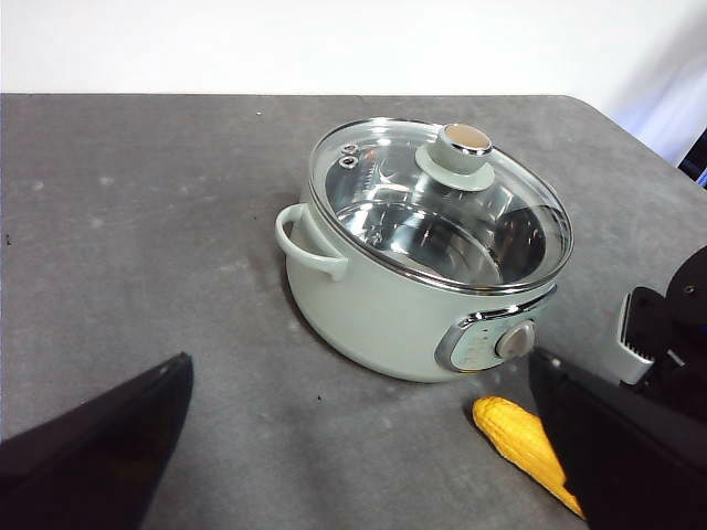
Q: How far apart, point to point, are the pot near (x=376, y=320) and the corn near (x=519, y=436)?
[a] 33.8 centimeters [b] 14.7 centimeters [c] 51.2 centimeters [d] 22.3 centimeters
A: b
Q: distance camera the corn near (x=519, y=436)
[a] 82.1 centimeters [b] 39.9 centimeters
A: b
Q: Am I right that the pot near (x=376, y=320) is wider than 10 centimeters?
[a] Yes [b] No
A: a
